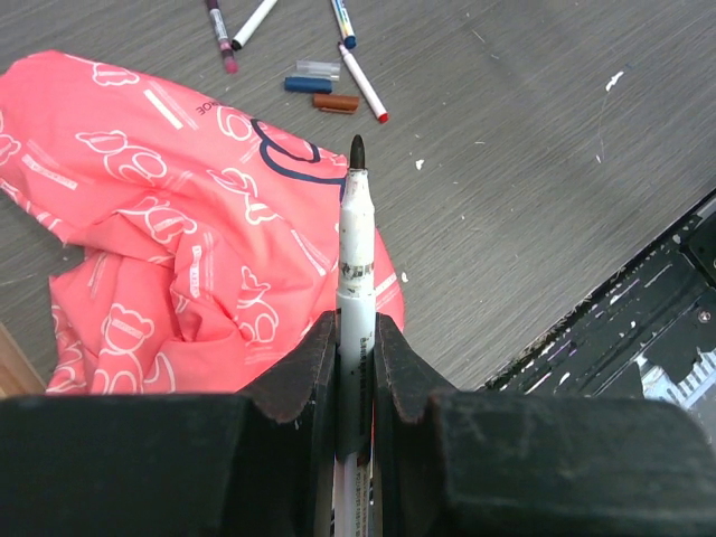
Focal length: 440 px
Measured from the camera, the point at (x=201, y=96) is 362 mm away.
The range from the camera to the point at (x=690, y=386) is 405 mm.
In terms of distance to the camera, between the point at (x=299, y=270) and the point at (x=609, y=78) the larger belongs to the point at (x=609, y=78).
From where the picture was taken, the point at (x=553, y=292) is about 402 mm away.
